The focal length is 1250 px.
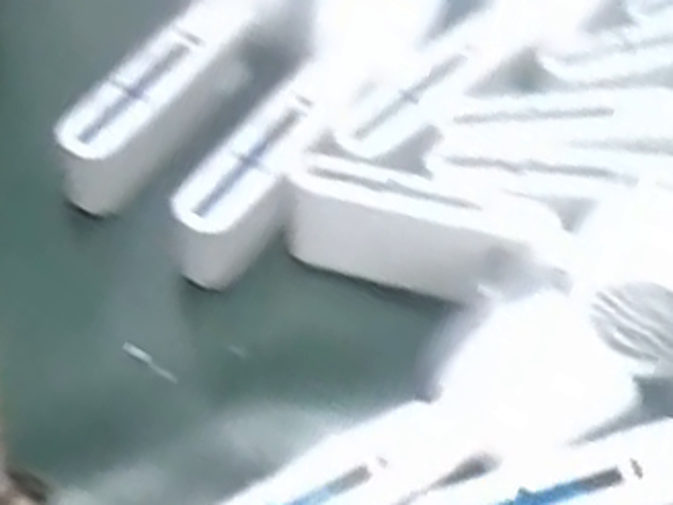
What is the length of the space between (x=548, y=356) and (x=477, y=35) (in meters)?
0.163

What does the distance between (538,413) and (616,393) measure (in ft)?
0.089

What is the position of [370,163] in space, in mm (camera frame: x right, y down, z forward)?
(13, -35, 489)

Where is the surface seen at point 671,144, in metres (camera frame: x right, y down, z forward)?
(0.132, -0.043, 0.498)

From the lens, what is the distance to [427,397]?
1.366ft

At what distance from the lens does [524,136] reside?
0.497m

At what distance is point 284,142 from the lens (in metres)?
0.485

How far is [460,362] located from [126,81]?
18.3cm

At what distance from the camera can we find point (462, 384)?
417 mm

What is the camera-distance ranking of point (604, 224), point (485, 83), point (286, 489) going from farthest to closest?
point (485, 83) → point (604, 224) → point (286, 489)

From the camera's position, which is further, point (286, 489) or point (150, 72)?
point (150, 72)

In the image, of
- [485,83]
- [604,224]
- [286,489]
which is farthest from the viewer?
[485,83]

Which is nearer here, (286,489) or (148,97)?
(286,489)

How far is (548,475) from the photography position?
399 mm

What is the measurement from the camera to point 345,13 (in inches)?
20.47

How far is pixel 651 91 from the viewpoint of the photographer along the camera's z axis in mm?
516

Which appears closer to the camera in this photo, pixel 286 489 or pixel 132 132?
pixel 286 489

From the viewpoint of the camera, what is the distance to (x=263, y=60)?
0.548m

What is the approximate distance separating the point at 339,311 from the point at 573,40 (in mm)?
153

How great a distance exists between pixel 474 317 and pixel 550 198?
74 millimetres

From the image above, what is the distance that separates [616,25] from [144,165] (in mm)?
209

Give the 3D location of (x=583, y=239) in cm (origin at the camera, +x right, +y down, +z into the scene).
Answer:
(9.1, -0.5, 46.2)

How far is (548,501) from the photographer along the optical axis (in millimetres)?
393
